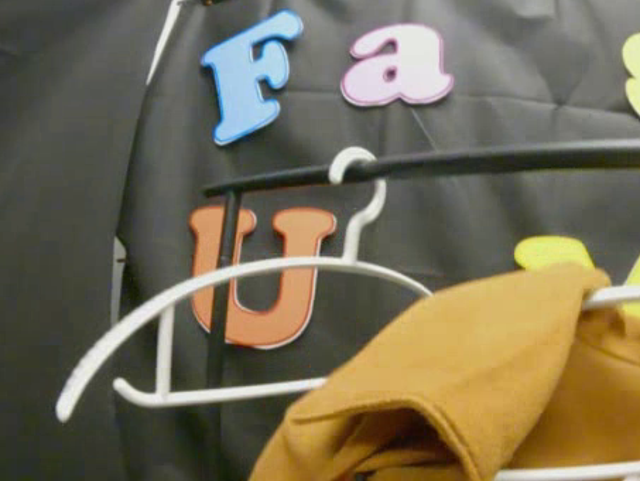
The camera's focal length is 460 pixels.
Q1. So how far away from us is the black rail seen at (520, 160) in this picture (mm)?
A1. 225 mm

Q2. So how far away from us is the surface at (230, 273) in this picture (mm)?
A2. 245 mm

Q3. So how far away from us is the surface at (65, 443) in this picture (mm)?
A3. 745 mm

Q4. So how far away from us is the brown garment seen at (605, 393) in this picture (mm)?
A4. 153 mm

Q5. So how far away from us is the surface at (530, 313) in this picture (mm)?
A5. 143 mm

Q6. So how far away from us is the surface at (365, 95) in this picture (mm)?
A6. 828 mm

